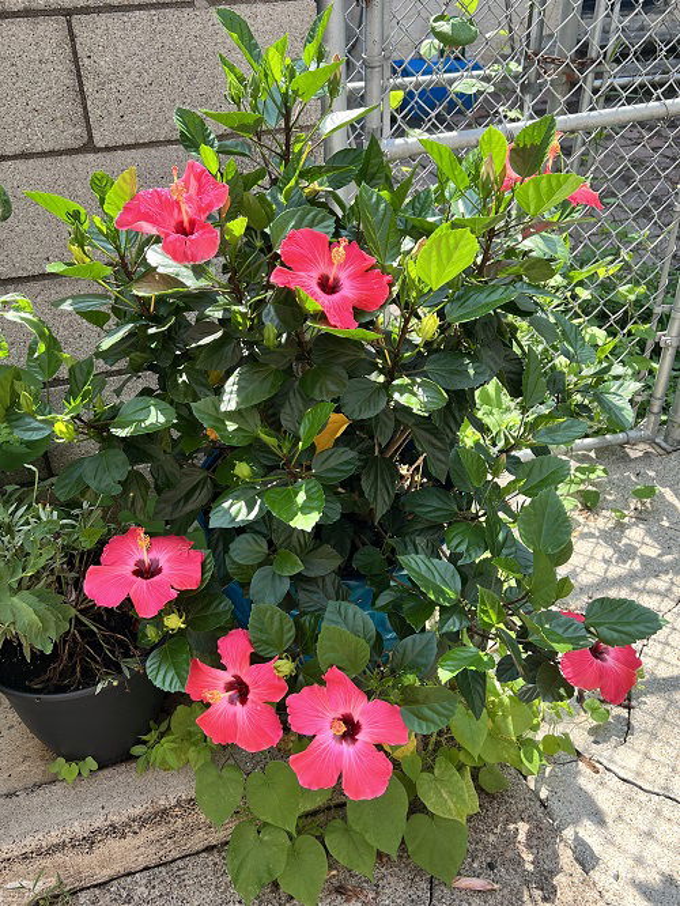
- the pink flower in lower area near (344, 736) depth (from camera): 1.463m
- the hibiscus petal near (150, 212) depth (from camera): 1.412m
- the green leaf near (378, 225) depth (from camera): 1.445m
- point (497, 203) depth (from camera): 1.454m
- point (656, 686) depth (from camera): 1.991m
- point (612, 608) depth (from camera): 1.443m
